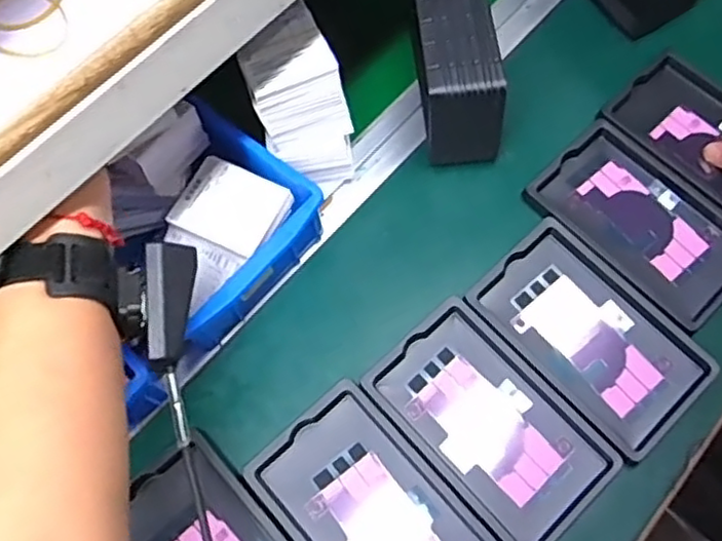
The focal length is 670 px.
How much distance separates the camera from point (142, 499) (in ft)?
1.467

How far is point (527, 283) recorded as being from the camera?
48.5 cm

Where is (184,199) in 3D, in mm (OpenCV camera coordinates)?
(-122, -50, 482)

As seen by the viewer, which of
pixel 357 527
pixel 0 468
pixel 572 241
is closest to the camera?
pixel 0 468

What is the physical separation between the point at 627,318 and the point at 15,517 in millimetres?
377

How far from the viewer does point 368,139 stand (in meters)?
0.533

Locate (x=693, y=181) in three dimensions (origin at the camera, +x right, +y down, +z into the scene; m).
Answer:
(0.253, -0.068, 0.491)

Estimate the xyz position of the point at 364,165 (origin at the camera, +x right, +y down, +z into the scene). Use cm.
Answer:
(0.3, -8.3, 53.2)

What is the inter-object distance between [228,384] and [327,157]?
0.581 ft

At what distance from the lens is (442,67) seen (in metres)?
0.443

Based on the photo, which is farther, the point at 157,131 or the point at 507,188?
the point at 507,188

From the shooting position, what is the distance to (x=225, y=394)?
47.0cm

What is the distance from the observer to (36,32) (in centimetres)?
31.1

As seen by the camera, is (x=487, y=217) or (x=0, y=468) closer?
(x=0, y=468)

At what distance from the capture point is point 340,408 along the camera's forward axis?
0.460m

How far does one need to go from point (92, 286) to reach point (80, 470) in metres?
0.089

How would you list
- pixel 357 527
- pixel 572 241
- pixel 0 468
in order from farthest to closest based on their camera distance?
pixel 572 241
pixel 357 527
pixel 0 468

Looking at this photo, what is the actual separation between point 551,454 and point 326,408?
0.153m

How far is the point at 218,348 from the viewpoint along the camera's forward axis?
1.582 feet

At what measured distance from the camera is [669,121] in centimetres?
52.3

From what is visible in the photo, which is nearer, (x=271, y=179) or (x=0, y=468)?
(x=0, y=468)

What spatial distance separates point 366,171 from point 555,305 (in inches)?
7.04

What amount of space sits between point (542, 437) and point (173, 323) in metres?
0.248
